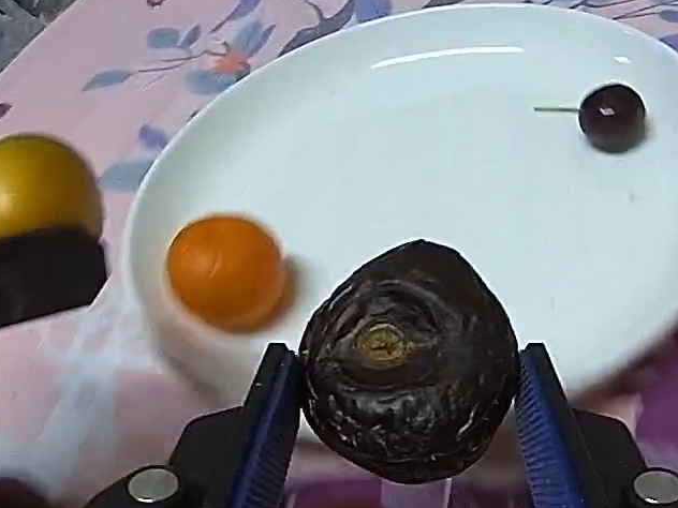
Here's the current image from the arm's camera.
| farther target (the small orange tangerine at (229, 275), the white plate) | white plate |
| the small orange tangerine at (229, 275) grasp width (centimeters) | 5 |
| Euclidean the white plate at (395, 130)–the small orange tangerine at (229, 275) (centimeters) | 13 |
